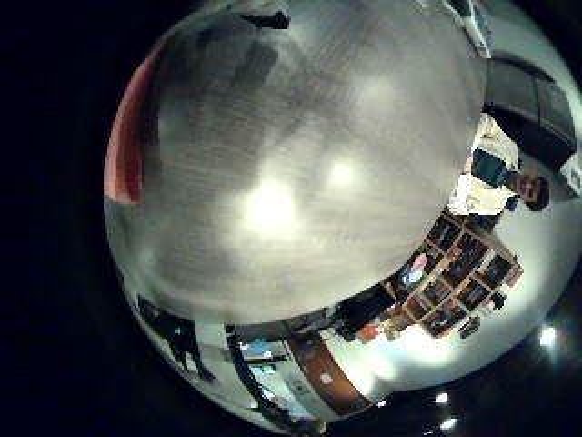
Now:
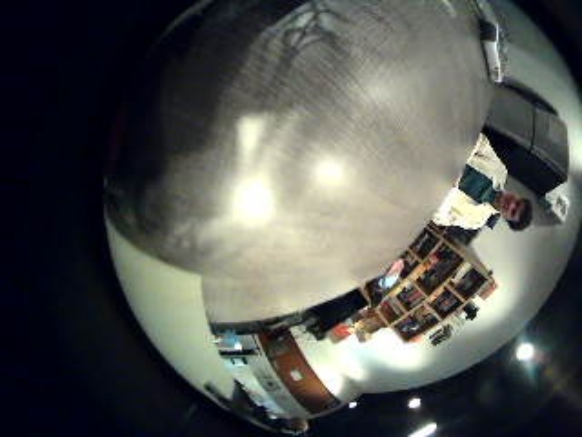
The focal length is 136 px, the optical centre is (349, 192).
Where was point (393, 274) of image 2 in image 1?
[417, 269]
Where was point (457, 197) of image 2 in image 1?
[470, 184]
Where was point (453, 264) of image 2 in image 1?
[478, 253]
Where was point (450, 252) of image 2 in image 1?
[473, 241]
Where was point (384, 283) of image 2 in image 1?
[408, 279]
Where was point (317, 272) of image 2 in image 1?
[328, 271]
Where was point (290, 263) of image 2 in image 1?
[300, 264]
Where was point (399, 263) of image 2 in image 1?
[421, 257]
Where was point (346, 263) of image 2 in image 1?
[356, 261]
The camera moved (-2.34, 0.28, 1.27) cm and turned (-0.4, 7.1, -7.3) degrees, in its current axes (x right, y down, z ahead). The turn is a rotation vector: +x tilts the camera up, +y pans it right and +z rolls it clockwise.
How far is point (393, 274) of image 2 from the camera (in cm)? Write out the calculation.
Match in image 1: (417, 269)
Lens distortion: too large to triangulate
Depth by eye ≈ 121.0 cm
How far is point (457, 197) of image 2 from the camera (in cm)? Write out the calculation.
Match in image 1: (470, 184)
Lens distortion: too large to triangulate
Depth by eye ≈ 67.2 cm
